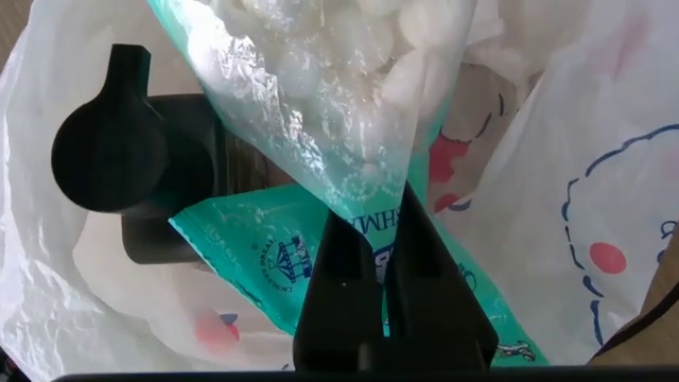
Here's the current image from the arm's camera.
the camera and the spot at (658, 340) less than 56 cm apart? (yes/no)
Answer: Yes
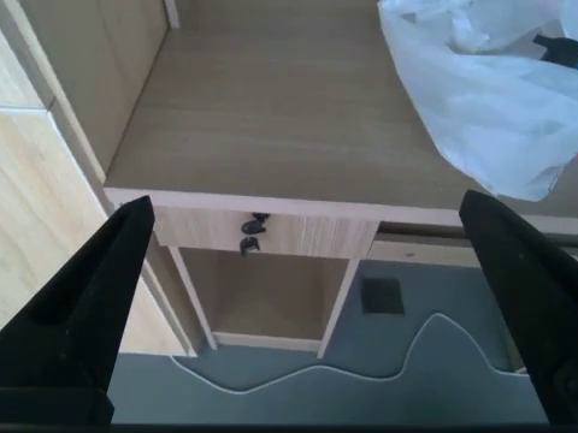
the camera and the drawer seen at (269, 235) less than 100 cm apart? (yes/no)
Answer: Yes
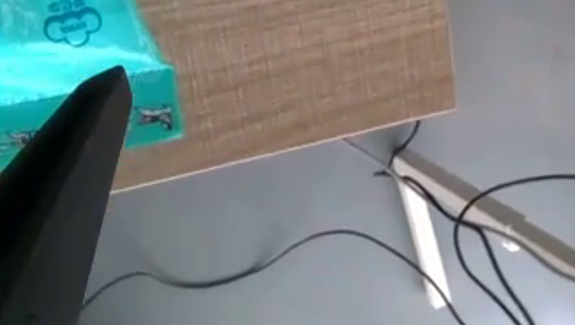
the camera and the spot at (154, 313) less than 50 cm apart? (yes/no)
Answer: No
